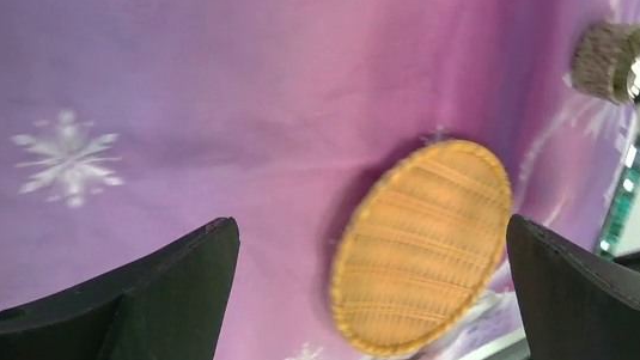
Checking alignment with the woven disc: does the arm go left or right?
1) left
2) right
Answer: 2
What's the approach-axis offset to the woven disc from the fingertips?
1) 18.2 cm
2) 10.4 cm
Answer: 2
